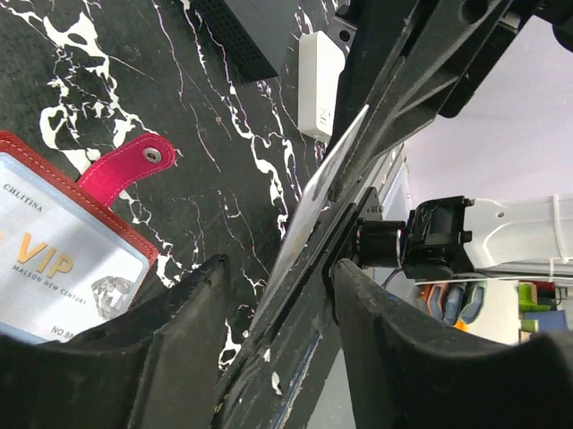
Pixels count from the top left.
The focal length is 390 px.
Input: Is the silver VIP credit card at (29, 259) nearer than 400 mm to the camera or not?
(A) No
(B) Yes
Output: (B)
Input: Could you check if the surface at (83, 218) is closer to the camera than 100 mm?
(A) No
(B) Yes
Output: (A)
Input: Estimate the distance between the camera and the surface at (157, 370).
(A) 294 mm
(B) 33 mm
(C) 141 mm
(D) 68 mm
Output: (D)
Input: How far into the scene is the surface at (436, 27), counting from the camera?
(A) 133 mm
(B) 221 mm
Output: (A)
